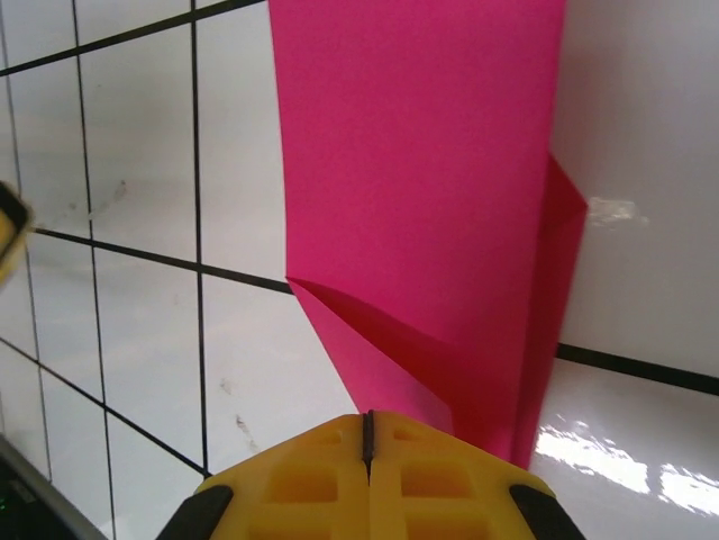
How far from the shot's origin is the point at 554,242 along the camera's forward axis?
0.348 ft

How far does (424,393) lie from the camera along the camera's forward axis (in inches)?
5.11

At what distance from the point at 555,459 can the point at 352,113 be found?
4.36 inches

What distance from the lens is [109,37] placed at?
0.209 metres

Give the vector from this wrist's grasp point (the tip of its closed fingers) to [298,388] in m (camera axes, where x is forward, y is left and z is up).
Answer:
(0.073, 0.025, -0.008)

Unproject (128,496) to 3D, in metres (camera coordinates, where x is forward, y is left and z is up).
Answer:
(0.267, 0.140, -0.135)

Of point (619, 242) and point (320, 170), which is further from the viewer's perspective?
point (320, 170)

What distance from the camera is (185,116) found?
18.4cm

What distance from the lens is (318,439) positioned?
0.255 ft

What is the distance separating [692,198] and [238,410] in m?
0.173

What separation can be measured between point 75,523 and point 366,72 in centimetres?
38.0

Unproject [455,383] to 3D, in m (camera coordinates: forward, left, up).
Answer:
(0.124, -0.027, -0.030)

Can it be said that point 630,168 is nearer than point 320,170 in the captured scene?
Yes

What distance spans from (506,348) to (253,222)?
0.337 ft

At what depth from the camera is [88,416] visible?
0.936ft

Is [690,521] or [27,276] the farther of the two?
[27,276]

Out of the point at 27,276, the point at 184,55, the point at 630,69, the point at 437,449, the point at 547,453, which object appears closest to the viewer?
the point at 437,449

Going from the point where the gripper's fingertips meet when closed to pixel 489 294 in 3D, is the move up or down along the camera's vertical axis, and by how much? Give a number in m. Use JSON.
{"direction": "up", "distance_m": 0.029}

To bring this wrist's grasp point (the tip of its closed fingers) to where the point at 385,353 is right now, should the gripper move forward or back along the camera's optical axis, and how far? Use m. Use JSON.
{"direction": "forward", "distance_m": 0.043}

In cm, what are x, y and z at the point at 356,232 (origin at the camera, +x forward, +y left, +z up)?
(13.6, 0.1, 1.3)

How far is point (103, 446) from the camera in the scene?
0.278 metres

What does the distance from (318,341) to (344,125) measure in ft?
0.240

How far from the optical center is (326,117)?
0.451 feet

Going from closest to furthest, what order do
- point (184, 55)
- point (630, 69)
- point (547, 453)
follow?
point (630, 69) → point (547, 453) → point (184, 55)

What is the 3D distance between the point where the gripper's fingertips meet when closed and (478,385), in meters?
0.041

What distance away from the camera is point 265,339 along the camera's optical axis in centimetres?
17.4
